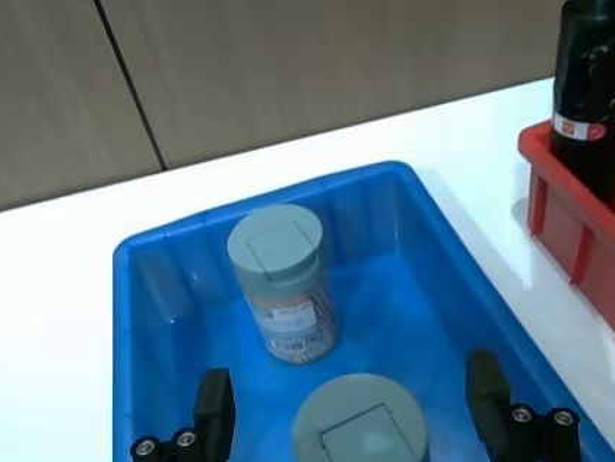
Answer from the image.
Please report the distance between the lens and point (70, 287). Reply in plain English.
Measured from the camera, point (70, 287) is 16.6 inches away.
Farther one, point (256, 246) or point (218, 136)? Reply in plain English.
From the camera's viewpoint, the farther of point (256, 246) and point (218, 136) is point (218, 136).
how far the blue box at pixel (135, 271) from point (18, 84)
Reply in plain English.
The direct distance between the blue box at pixel (135, 271) and point (18, 84) works out to 8.2 inches.
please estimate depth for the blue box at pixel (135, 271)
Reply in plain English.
The z-distance from the camera to the blue box at pixel (135, 271) is 12.9 inches.
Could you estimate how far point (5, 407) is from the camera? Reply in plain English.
The camera sees point (5, 407) at a depth of 14.0 inches.
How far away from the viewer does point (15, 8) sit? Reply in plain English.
From the viewpoint of this photo, point (15, 8) is 15.6 inches away.
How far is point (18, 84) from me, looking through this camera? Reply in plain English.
Point (18, 84) lies at roughly 17.0 inches from the camera.
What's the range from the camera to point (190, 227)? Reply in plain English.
The camera sees point (190, 227) at a depth of 13.1 inches.
